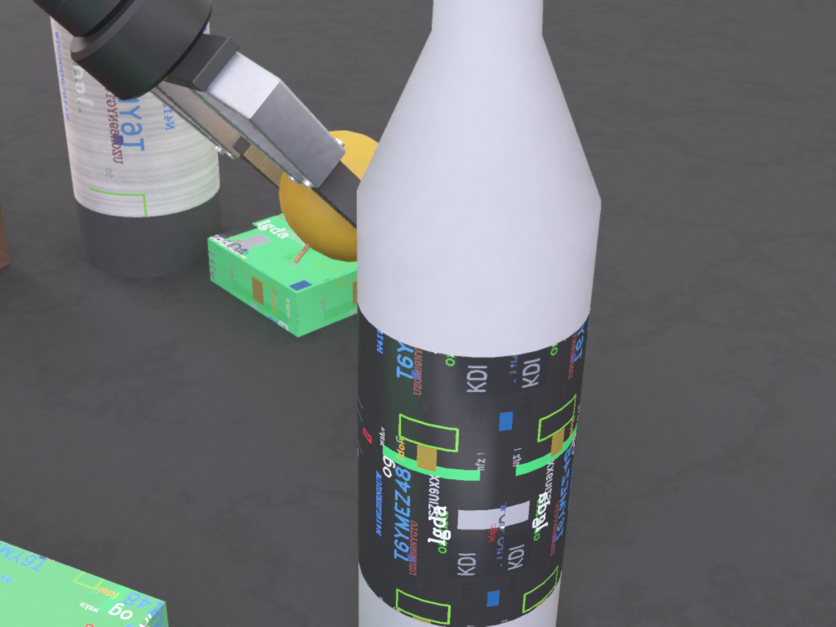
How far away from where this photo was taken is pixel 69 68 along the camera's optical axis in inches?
25.71

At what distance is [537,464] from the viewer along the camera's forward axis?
37.8 cm

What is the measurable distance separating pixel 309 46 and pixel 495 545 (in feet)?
2.67

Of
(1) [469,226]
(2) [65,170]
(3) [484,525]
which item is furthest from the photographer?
(2) [65,170]

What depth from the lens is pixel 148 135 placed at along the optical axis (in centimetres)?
66.3

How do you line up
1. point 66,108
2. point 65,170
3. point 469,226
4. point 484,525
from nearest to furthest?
point 469,226, point 484,525, point 66,108, point 65,170

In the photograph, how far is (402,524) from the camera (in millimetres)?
390

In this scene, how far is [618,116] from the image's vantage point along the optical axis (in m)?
0.97

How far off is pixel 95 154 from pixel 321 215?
21.1 centimetres

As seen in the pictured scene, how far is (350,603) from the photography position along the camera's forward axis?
18.48 inches

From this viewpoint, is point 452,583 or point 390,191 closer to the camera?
point 390,191

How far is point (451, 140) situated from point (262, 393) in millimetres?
298

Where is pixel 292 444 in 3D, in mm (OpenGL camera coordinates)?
(-60, -63, -562)

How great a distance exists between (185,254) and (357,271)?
0.36 metres

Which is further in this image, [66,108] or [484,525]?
[66,108]

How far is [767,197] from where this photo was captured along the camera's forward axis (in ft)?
2.72

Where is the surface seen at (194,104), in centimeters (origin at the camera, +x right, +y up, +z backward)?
(-10.2, 9.5, -53.6)

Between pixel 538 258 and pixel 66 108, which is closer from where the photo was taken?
pixel 538 258

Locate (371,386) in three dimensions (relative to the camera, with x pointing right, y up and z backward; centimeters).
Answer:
(-1.5, -2.4, -37.7)

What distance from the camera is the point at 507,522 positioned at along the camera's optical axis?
0.38 meters

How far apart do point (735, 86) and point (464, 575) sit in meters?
0.76

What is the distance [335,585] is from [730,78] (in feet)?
2.42

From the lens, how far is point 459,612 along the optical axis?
40.0cm
